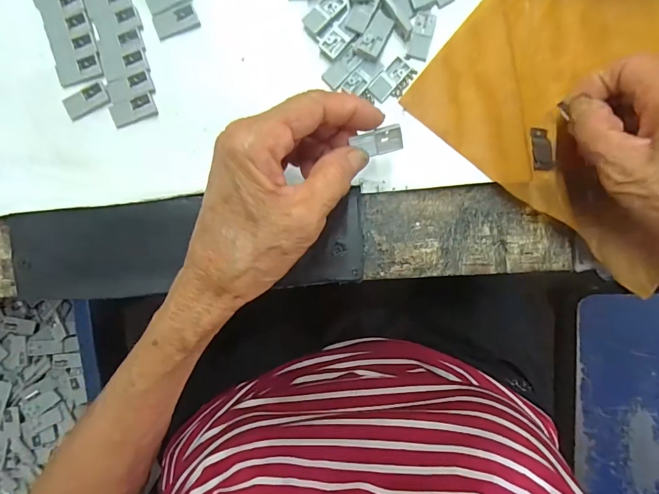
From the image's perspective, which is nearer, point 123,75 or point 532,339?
point 123,75

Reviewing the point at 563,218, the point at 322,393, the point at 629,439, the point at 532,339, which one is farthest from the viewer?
the point at 532,339

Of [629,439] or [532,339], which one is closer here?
[629,439]

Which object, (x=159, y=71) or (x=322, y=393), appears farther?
(x=322, y=393)

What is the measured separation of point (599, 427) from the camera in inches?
33.96

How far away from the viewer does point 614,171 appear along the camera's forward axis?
0.683 feet

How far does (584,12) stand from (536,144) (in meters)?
0.09

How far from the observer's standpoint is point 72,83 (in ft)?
0.81

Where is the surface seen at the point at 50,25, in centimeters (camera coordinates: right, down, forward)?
(-17.4, -13.8, 24.4)

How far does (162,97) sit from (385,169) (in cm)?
14.9

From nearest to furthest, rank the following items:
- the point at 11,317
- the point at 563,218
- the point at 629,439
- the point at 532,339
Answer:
the point at 563,218 → the point at 11,317 → the point at 629,439 → the point at 532,339

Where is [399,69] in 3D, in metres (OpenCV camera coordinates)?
(0.044, -0.111, 0.248)

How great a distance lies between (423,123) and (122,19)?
0.656ft

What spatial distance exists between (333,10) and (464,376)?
10.91 inches

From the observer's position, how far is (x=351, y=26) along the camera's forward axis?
245mm

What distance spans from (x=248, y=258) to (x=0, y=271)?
197mm

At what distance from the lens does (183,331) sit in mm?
179

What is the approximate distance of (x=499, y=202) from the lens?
0.858 feet

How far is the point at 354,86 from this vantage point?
250 millimetres

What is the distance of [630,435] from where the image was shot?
0.86m

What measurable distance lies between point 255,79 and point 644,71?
0.709 ft

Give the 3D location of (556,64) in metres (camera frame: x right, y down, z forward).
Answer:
(0.148, -0.119, 0.258)

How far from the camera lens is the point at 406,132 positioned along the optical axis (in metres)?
0.25
